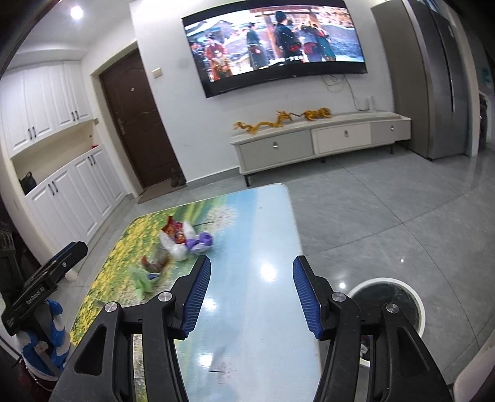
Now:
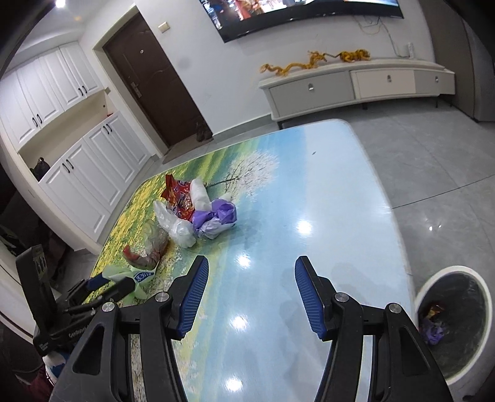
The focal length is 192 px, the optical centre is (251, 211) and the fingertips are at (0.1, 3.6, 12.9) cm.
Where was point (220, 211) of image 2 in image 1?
[204, 239]
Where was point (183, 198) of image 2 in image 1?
[177, 232]
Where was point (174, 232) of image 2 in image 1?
[174, 251]
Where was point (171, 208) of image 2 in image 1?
[169, 237]
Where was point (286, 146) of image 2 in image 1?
[245, 203]
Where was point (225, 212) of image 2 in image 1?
[207, 239]
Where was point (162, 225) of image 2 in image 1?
[165, 246]
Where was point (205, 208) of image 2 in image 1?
[194, 237]
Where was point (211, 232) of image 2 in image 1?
[198, 250]
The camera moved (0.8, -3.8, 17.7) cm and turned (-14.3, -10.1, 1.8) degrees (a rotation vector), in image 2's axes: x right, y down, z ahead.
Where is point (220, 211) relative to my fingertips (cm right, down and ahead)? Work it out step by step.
Match in image 1: (204, 239)
Lens distortion: too large to triangulate
Depth by eye ~ 21.2 cm
Right of the camera = (x - centre x) * depth / focal length = (220 - 251) * 21.2 / 192 = -3.4 cm
Down from the camera = (y - centre y) * depth / focal length = (211 - 211) * 21.2 / 192 = 0.0 cm
From the fingertips = (right, down, depth) - fingertips = (-3.4, 0.0, 21.2) - (0.1, 3.6, 12.9) = (-3.5, -3.6, 8.3) cm
Is that point where the fingertips would close? no
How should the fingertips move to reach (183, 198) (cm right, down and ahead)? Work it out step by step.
Match in image 1: (177, 232)
Lens distortion: too large to triangulate
Depth by eye ~ 28.9 cm
Right of the camera ~ -10.7 cm
Down from the camera ~ -2.0 cm
From the fingertips = (right, down, depth) - fingertips = (-10.7, -2.0, 28.9) - (0.1, 3.6, 12.9) = (-10.8, -5.6, 16.0) cm
Is that point where the fingertips would close? no
